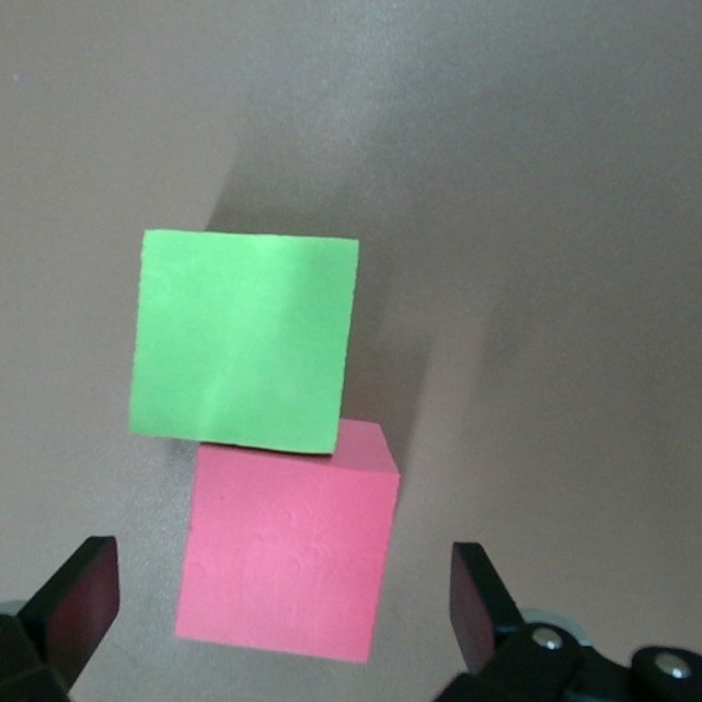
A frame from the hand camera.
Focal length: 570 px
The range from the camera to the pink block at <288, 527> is 17cm.
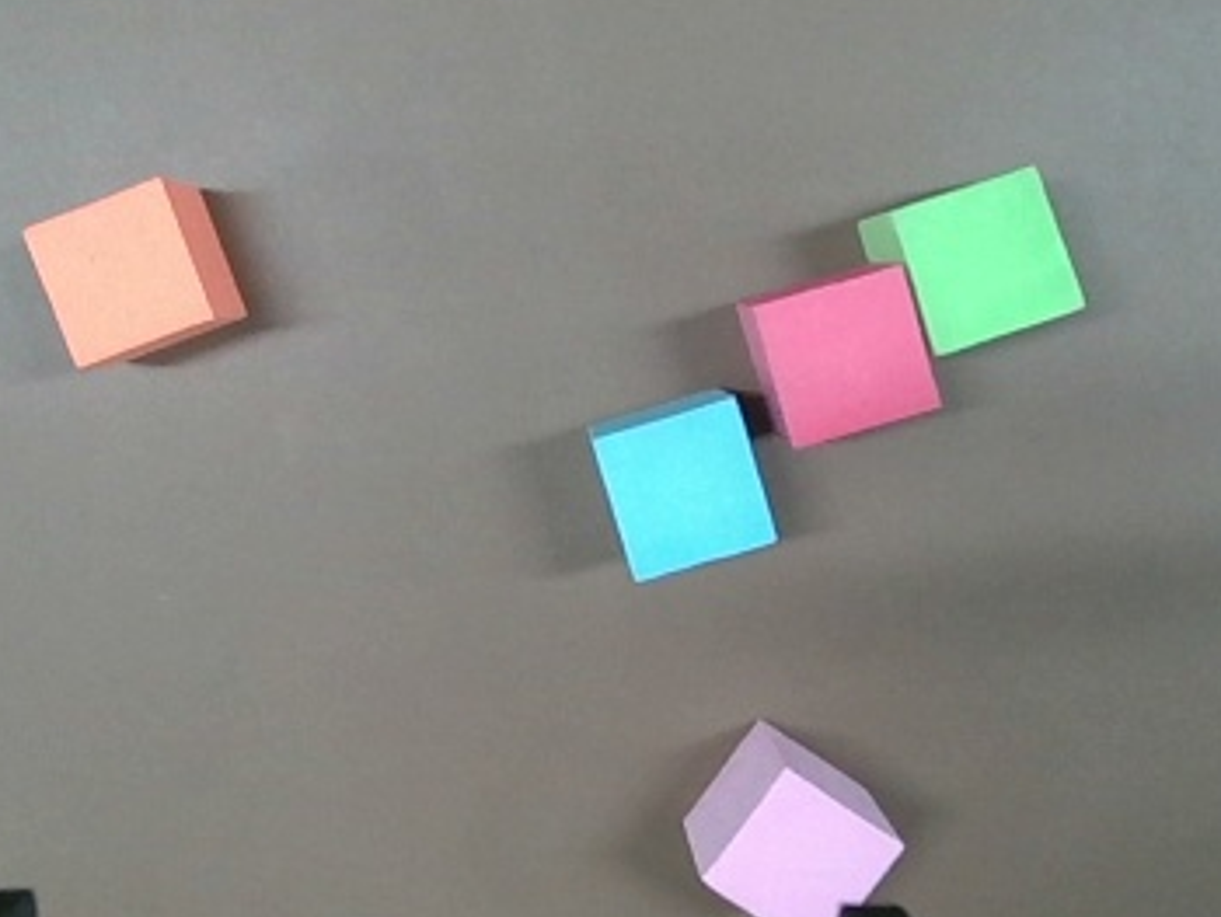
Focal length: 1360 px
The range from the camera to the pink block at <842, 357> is 53cm.
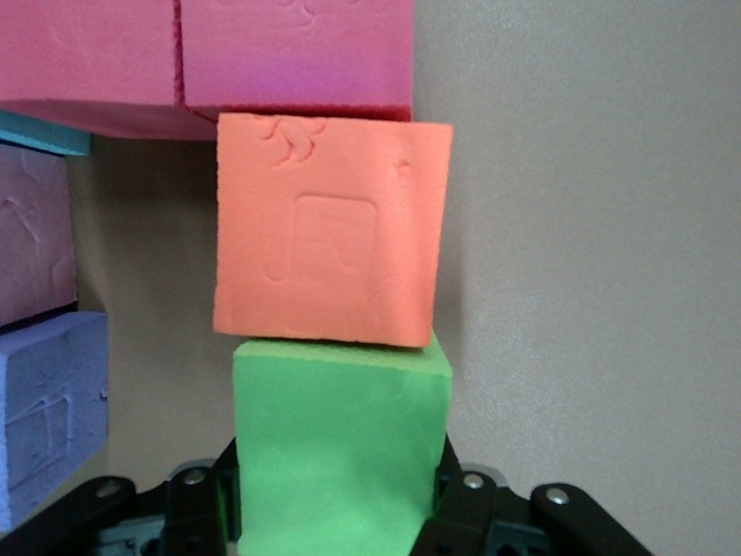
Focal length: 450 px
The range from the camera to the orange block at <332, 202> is 12cm.
